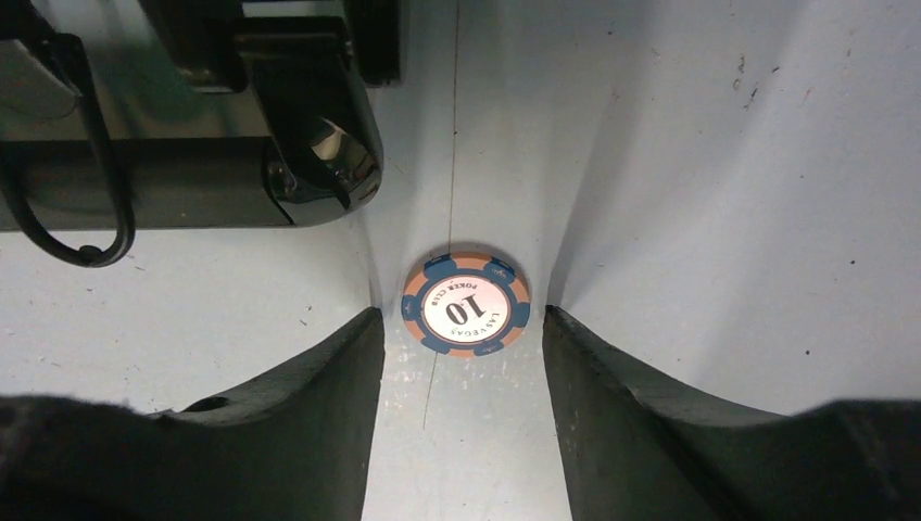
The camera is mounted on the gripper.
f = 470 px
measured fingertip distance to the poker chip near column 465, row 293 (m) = 0.01
